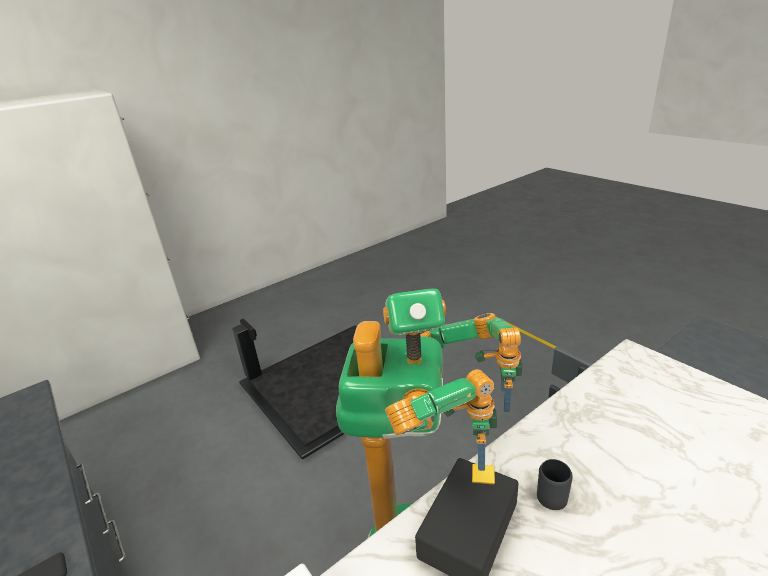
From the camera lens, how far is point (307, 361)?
324.6cm

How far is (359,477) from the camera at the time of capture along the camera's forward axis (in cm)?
244.6

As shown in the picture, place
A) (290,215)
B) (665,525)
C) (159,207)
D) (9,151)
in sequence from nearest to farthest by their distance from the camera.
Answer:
1. (665,525)
2. (9,151)
3. (159,207)
4. (290,215)

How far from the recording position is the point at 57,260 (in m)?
2.668

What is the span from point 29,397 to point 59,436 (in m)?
0.365

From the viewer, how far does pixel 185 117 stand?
3438mm

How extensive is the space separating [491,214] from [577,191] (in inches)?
51.15

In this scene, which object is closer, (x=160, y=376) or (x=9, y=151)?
(x=9, y=151)

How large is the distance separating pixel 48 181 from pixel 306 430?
191.7 cm

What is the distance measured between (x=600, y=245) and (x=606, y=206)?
3.590ft

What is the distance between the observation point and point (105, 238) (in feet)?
9.116

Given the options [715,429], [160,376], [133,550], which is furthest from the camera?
[160,376]

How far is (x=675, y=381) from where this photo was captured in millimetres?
1723

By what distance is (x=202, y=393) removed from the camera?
10.212ft

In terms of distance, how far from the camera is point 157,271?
3.028 meters

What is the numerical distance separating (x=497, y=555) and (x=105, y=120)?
2.757 metres

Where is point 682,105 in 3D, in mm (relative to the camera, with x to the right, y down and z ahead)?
(4788, -2928, 7651)

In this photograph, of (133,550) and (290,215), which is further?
(290,215)

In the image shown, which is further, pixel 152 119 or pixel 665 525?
pixel 152 119

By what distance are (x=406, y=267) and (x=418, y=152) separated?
4.232 ft

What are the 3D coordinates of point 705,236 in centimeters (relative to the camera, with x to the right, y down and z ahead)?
(306.9, -49.2, 455.3)

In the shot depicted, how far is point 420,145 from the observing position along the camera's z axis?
489.0cm

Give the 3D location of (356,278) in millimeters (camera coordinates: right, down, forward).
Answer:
(-251, -87, 4346)
